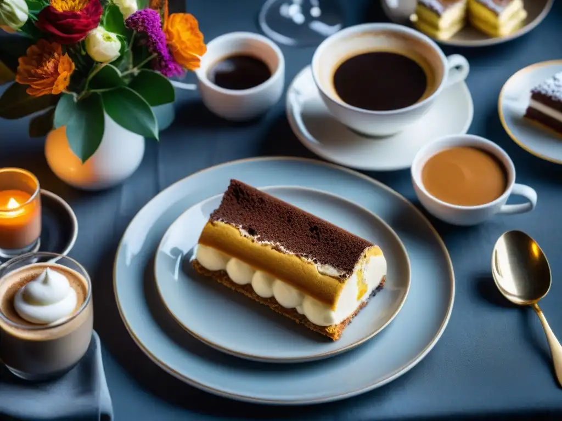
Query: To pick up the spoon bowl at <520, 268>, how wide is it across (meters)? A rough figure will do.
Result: 0.04 m.
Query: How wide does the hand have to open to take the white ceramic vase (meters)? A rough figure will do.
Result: 0.08 m.
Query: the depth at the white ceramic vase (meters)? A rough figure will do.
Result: 0.86 m.
